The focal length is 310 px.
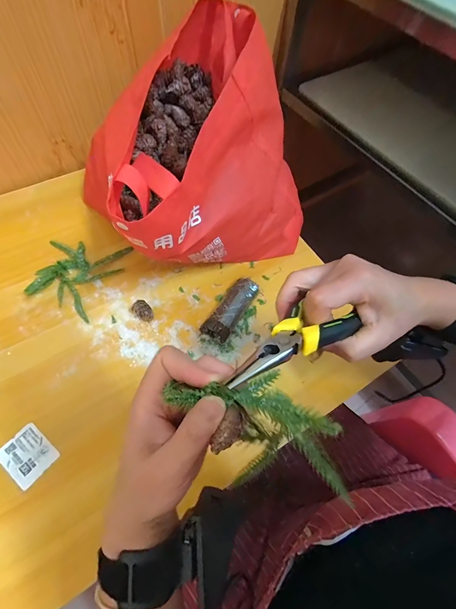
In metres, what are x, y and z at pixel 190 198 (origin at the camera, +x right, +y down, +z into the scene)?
(-0.042, -0.117, 0.349)

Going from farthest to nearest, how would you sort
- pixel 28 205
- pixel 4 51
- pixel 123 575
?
pixel 28 205 → pixel 4 51 → pixel 123 575

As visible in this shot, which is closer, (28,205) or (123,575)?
(123,575)

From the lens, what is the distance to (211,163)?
14.30 inches

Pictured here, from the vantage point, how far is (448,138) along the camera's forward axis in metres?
0.597

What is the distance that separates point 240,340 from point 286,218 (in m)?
0.209

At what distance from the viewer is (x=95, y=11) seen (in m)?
0.463

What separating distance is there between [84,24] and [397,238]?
0.686m

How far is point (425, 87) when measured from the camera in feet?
1.788

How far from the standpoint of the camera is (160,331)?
0.454 meters

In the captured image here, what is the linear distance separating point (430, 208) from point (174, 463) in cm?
60.5

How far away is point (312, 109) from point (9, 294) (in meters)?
0.693

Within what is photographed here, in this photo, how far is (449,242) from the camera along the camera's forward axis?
0.559m

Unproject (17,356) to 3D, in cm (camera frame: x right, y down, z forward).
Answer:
(-28.4, 7.0, 42.4)

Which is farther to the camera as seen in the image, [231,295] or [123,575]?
[231,295]

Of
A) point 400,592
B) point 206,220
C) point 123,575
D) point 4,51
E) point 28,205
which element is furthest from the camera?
point 28,205

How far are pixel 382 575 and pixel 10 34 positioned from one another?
0.746 m

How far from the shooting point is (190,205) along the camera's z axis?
14.20 inches

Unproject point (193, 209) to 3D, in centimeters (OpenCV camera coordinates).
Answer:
(-4.1, -11.3, 37.6)

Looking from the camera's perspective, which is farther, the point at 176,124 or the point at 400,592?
the point at 176,124

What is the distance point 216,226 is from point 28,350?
307 mm

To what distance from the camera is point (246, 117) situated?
0.387 meters

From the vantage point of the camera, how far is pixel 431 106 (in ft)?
1.867
